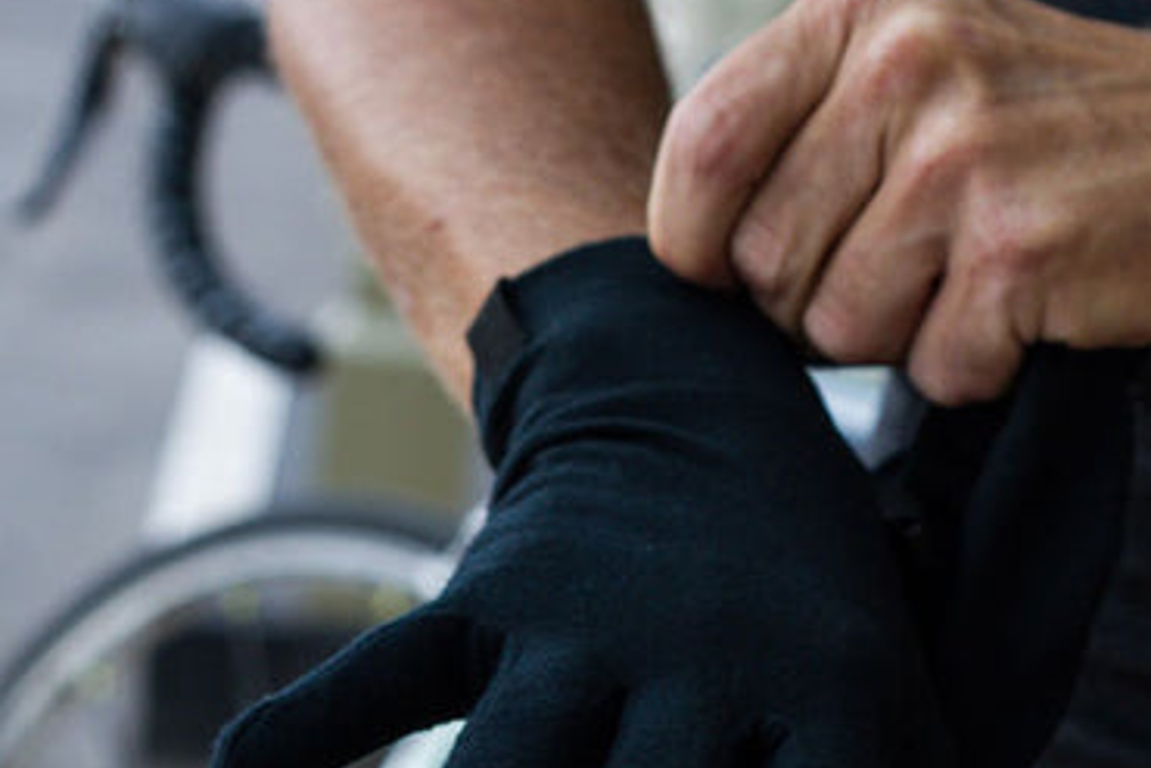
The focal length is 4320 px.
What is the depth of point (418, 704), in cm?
96.9
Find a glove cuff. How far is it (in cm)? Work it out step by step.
Pixel: (617, 337)
Endpoints: (468, 340), (782, 334)
Size in pixels = √((782 - 468)² + (340 - 334)²) = 314 px
Real size ≈ 7.8 cm
Distance from the camera = focal length · real size / size in pixels = 4320 · 7.8 / 314 = 107.3 cm
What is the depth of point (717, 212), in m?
1.067
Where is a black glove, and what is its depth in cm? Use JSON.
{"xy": [664, 676], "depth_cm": 97.2}
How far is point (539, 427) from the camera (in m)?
1.041
